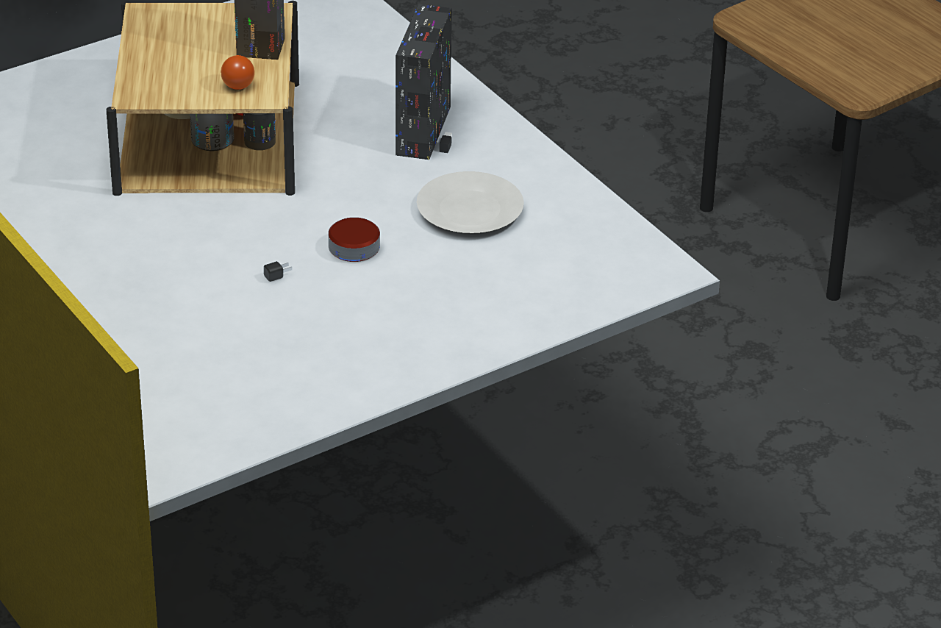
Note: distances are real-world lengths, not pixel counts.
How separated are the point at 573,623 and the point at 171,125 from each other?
3.642 ft

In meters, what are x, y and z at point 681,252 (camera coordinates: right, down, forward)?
(0.347, -0.101, 4.515)

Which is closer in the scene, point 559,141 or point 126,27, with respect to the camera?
point 126,27

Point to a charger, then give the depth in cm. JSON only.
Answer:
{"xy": [275, 270], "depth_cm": 442.1}

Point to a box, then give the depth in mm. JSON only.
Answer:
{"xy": [423, 81], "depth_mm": 4623}

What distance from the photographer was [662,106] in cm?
601.5

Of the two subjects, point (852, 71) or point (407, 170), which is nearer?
point (407, 170)

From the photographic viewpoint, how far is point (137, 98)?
4546 mm

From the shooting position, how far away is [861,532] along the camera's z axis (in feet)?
16.127

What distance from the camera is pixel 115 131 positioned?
4541 millimetres

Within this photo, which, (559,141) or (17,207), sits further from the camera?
(559,141)

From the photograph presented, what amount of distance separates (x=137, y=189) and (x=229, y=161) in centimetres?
17.2

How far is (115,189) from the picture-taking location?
4608 millimetres

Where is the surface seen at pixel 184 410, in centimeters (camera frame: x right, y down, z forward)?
(-43.6, 14.7, 416.9)

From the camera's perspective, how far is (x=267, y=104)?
14.891ft

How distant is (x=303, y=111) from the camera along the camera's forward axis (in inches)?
190.24

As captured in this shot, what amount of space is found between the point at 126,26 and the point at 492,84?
1497 mm

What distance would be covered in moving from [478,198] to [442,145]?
157 millimetres

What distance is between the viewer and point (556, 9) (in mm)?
6334
